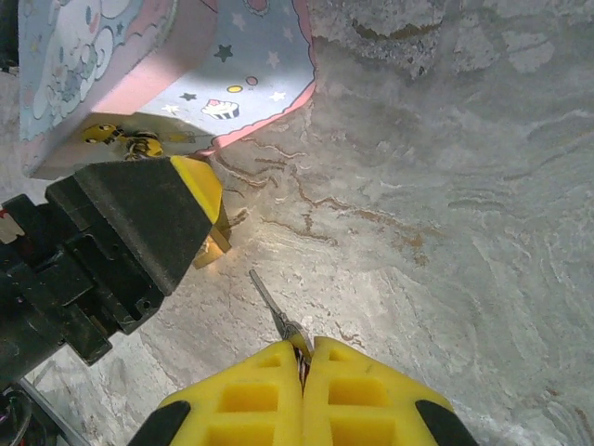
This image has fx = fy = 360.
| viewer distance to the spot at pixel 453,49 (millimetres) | 128 |
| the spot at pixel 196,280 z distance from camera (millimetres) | 222 |
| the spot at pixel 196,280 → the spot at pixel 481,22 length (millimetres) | 191 |
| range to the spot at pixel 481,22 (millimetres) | 123 |
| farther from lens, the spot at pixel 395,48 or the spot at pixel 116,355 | spot at pixel 116,355 |
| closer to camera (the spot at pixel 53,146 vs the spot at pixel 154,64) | spot at pixel 154,64 |
